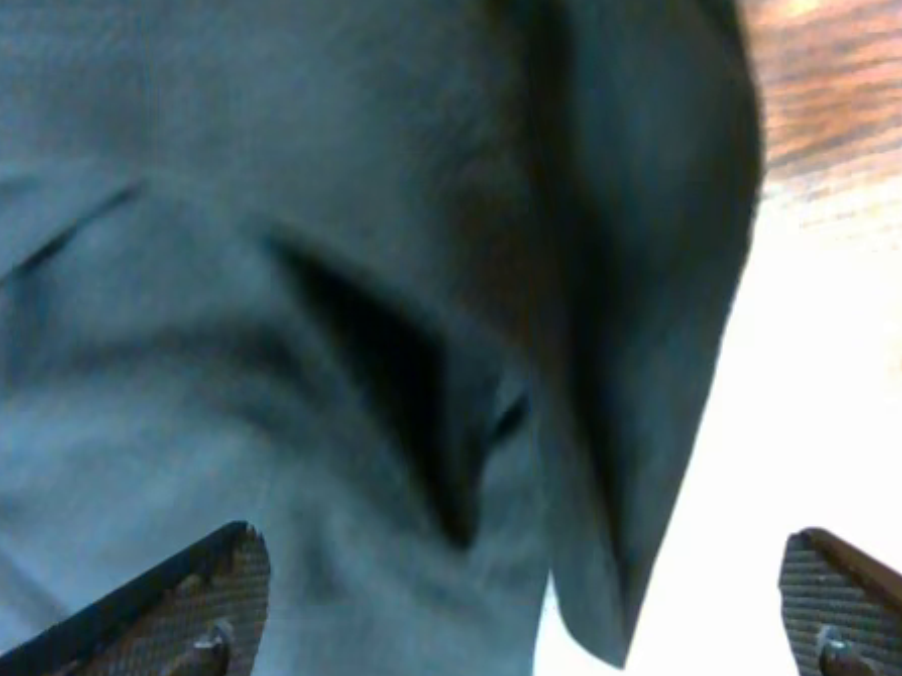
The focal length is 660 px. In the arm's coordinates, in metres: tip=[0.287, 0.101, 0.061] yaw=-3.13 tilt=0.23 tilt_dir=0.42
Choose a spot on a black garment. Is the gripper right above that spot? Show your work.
Black garment: pixel (319, 204)
Where the gripper would land: (585, 336)
Offset right in the image ≈ -0.061 m
Offset up in the image ≈ 0.027 m
Image right, in the arm's axes = (cos(yaw), sin(yaw)) = (cos(-3.13), sin(-3.13)) = (-1.000, -0.012)
Image up, in the arm's axes = (-sin(yaw), cos(yaw)) = (0.012, -1.000)
Move = offset right * image right + offset up * image up = -0.061 * (-1.000, -0.012) + 0.027 * (0.012, -1.000) = (0.061, -0.026) m
Target = tip + move = (0.287, 0.101) + (0.061, -0.026) = (0.348, 0.075) m
Distance to move = sqrt(0.061^2 + (-0.026)^2) = 0.066 m
Lined up (within 0.02 m)? 0.066 >= 0.02, so no
